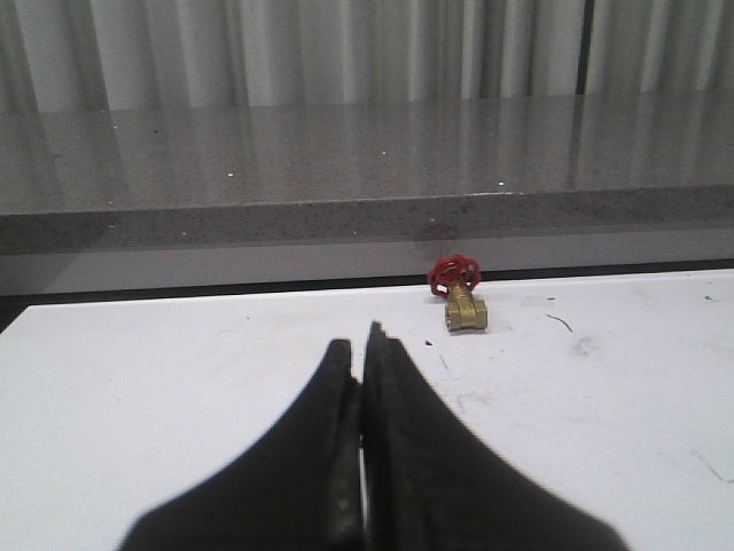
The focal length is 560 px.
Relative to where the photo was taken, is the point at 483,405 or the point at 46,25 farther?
the point at 46,25

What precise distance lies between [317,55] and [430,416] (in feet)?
3.686

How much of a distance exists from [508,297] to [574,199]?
0.116 m

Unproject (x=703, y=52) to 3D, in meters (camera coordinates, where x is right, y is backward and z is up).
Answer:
(0.676, -1.141, 0.398)

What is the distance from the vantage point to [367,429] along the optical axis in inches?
4.05

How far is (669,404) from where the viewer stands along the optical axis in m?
0.400

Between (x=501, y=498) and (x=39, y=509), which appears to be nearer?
(x=501, y=498)

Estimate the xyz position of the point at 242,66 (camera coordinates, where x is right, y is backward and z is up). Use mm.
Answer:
(-252, -1138, 370)

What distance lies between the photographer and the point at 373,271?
585 millimetres

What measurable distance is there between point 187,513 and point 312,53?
114.6cm

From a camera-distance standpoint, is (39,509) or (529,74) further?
(529,74)

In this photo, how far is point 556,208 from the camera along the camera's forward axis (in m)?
0.556

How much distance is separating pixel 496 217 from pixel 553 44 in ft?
2.344

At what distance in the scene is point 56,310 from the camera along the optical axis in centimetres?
55.3

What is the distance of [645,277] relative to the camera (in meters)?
0.585

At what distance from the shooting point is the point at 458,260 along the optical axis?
1.708 feet

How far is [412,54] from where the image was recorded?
1.102 metres

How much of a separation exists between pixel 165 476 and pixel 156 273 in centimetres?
26.7

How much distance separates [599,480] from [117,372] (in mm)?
360

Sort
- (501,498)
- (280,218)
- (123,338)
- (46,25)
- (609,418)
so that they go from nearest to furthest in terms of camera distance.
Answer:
(501,498)
(609,418)
(123,338)
(280,218)
(46,25)

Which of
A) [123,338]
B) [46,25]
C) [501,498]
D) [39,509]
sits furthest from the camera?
[46,25]

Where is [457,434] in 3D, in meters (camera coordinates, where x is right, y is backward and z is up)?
(0.013, -0.081, -0.027)

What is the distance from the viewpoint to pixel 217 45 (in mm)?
1114
